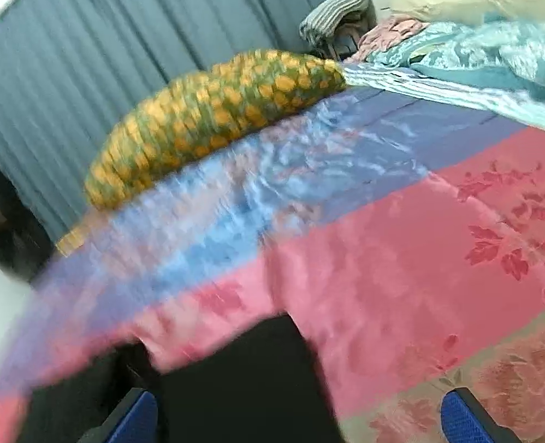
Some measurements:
Q: From where the camera stands, is the striped bedspread at (x=428, y=267) or the surface at (x=260, y=263) closer?
A: the striped bedspread at (x=428, y=267)
Q: Report the depth value at the surface at (x=197, y=373). Roughly is fine.
A: 239 mm
Q: What's the distance between the striped bedspread at (x=428, y=267) and the surface at (x=467, y=49)? Roughly is fine.
A: 643 mm
Q: Give me the range from the camera to the surface at (x=389, y=82). Roughly is fine.
A: 857 mm
Q: Estimate the distance between the camera and the surface at (x=467, y=49). Roughly is fine.
A: 598 mm
Q: Does the gap between the lens and the surface at (x=42, y=167) exceed 900 mm? Yes or no?
A: yes
Q: Say the depth of the surface at (x=291, y=435). Roughly is fine.
A: 161 mm
Q: Now find how far the surface at (x=291, y=435) is from the surface at (x=389, y=82). Roughly is fine.
A: 925 mm
